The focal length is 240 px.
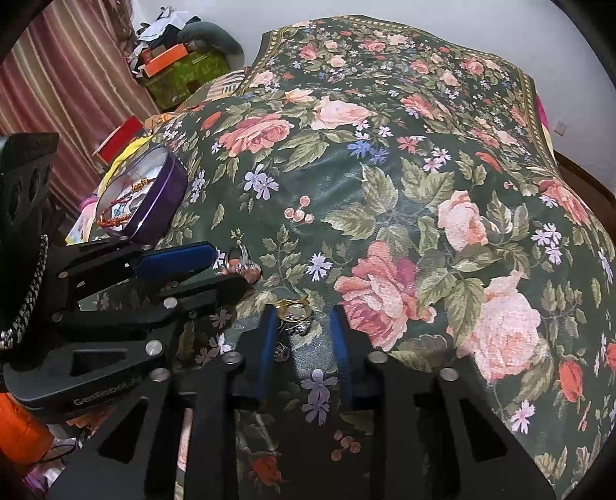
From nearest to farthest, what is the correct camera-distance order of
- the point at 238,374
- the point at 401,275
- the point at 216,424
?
1. the point at 216,424
2. the point at 238,374
3. the point at 401,275

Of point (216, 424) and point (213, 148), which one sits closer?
point (216, 424)

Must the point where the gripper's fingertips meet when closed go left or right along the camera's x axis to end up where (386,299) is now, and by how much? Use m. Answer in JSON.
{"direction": "right", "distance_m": 0.043}

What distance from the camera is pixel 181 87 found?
1.068 m

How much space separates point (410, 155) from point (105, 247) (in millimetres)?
209

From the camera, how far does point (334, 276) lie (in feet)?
0.424

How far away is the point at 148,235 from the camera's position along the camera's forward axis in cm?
16.3

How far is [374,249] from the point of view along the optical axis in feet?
0.411

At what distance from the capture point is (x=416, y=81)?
0.298 m

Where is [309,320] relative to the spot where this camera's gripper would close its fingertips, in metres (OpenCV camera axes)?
(0.004, -0.001, -0.004)

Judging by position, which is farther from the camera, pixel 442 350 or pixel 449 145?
pixel 449 145

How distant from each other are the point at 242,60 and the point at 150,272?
1.780 metres

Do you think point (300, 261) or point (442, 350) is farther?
point (300, 261)

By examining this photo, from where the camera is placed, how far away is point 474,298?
8.9 centimetres

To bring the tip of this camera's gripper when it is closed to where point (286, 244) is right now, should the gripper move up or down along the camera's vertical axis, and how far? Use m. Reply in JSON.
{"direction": "up", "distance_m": 0.043}

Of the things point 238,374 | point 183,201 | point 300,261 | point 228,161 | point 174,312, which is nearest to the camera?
point 238,374

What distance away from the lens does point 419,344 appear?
0.305 feet

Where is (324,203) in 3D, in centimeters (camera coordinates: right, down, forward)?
(1.4, -3.0, 13.8)

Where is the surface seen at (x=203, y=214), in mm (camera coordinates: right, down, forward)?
(-74, -31, 170)

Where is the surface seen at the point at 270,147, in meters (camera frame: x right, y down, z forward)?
(-0.021, -0.078, 0.160)

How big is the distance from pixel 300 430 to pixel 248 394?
5.3cm

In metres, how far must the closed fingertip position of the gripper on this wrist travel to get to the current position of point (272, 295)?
0.023

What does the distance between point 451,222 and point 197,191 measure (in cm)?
18.9

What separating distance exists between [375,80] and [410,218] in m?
0.257

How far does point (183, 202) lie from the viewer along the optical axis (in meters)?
0.188

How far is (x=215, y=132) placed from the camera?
0.631ft
